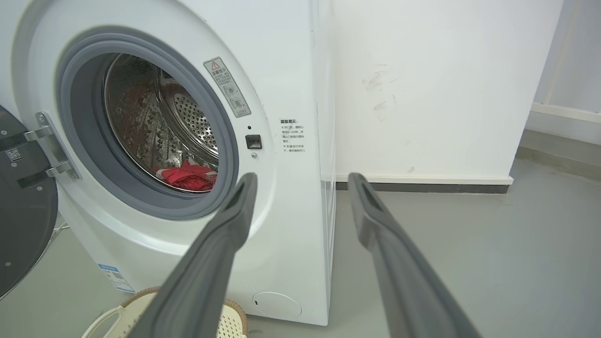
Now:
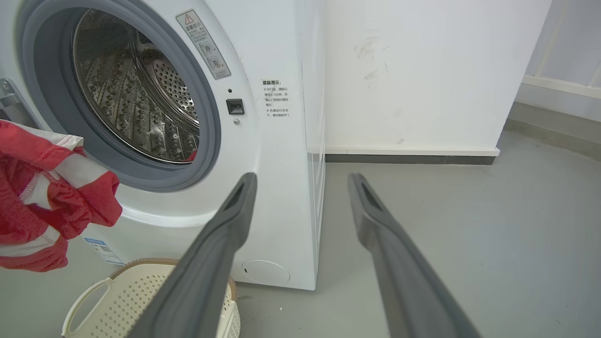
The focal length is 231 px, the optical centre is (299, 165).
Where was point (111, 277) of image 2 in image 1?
[122, 305]
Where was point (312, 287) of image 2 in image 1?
[325, 322]
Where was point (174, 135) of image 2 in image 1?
[191, 163]
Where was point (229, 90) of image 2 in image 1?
[248, 127]
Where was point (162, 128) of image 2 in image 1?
[179, 157]
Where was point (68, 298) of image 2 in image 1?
[77, 325]
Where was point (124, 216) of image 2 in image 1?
[139, 243]
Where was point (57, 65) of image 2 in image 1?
[90, 100]
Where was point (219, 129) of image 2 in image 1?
[237, 161]
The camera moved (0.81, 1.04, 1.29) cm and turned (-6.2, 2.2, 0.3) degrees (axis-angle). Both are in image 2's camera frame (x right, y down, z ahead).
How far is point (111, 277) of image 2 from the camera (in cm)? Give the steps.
In image 1: (122, 305)
Lens distortion: too large to triangulate
Estimated depth ≈ 47.9 cm
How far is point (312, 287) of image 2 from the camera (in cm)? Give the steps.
In image 1: (325, 322)
Lens distortion: small
Without the rotation = (325, 322) rotated by (6.2, -2.2, -0.3) degrees = (315, 287)
Shift in x = 315 - 312 = 3 px, too small to triangulate
Estimated depth ≈ 55.1 cm
